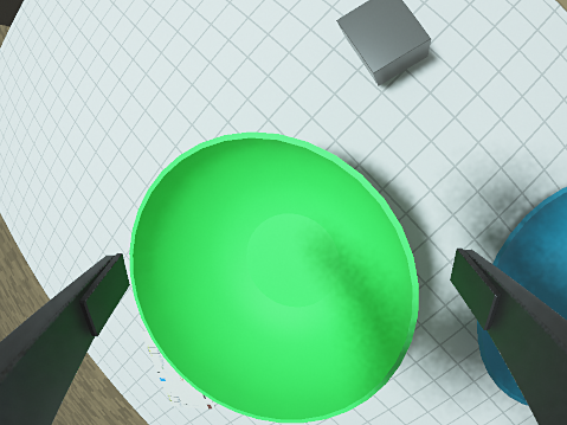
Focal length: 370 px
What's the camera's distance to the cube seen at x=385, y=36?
I'd say 18.0 centimetres.
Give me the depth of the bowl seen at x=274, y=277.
Roughly 26.1 centimetres.
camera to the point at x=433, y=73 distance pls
Close to 20.9 centimetres.
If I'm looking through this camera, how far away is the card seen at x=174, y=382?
Maybe 31.6 centimetres.
